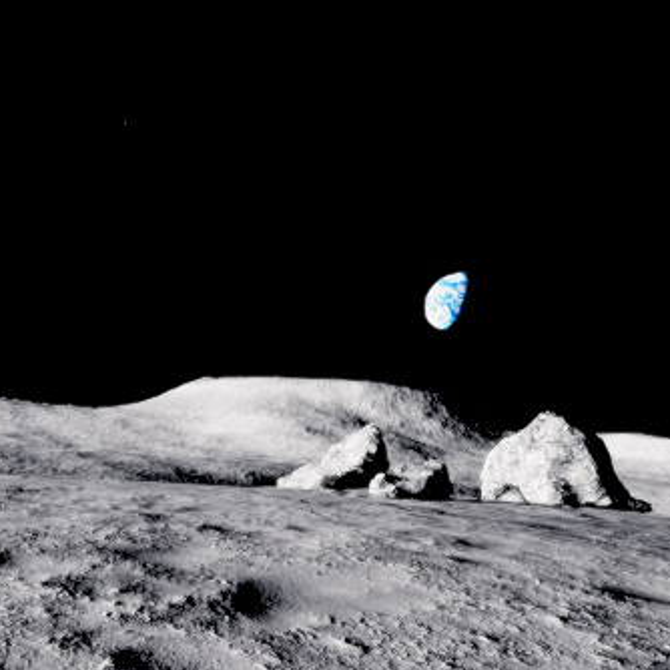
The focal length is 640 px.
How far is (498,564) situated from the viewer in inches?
231

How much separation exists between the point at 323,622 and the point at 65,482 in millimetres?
13176

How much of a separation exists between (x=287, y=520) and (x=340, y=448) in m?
34.8

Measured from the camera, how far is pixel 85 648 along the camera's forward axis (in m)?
2.47

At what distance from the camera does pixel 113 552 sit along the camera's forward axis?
4849 millimetres

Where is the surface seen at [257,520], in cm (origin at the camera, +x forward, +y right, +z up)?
(818, -103, -252)

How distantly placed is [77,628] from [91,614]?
0.88 ft

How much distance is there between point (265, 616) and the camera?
130 inches

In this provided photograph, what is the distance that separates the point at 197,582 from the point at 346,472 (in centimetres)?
3550

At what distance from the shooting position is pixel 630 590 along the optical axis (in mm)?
5263

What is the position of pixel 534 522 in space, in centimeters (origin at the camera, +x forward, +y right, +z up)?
(1186, 354, -352)

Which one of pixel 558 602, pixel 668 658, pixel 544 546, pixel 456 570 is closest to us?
pixel 668 658

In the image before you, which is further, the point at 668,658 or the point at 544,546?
the point at 544,546

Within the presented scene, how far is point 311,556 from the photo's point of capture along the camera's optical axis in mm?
5488

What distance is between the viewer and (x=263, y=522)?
799 centimetres

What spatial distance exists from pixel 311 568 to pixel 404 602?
1113 millimetres

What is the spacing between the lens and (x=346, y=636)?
122 inches

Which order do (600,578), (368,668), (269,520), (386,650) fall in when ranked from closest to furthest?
(368,668) < (386,650) < (600,578) < (269,520)

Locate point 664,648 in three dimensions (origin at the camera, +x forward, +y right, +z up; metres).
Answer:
(3.60, 1.80, -1.77)

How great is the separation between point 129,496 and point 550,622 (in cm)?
893

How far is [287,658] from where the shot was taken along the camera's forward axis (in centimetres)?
266

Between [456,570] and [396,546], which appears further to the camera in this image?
[396,546]
